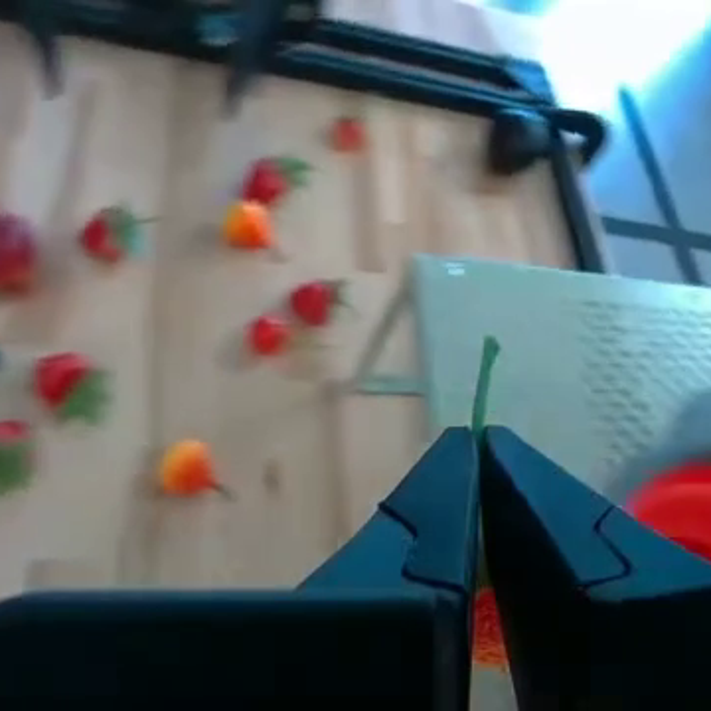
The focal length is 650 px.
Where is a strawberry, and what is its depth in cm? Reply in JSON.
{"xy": [70, 384], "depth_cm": 36.7}
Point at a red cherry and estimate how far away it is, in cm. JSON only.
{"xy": [267, 328], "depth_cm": 43.2}
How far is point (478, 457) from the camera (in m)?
0.09
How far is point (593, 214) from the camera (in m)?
0.61
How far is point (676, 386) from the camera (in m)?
0.37
